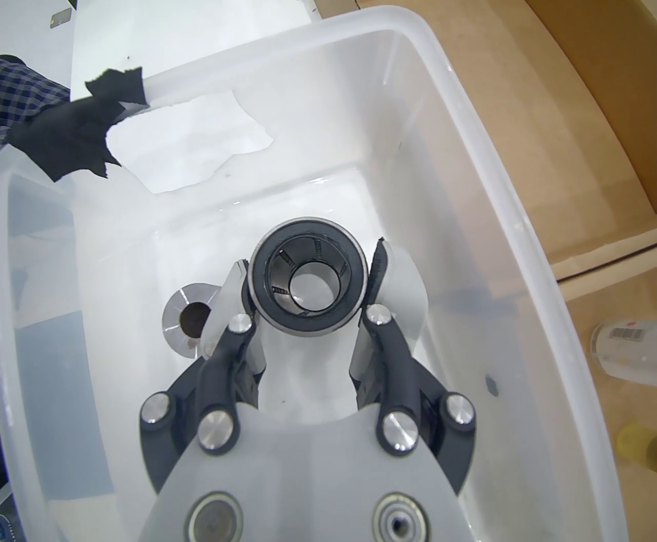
depth of the black-rimmed cylindrical metal bearing at pixel (x=315, y=285): 172 millimetres
true width of the black-rimmed cylindrical metal bearing at pixel (x=315, y=285): 49 millimetres
